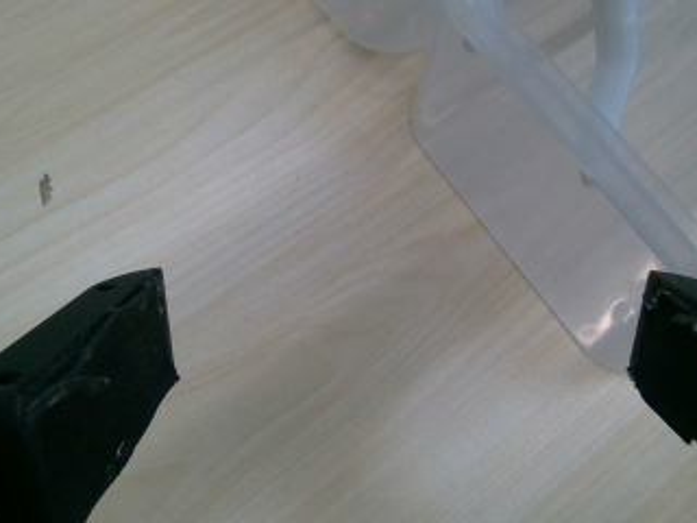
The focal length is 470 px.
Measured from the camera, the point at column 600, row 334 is 8.6 inches away.
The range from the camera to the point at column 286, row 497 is 7.8 inches.
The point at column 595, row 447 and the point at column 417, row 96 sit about 7.4 inches from each other.
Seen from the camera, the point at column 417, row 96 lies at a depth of 9.7 inches.
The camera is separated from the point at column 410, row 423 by 8.2 inches.
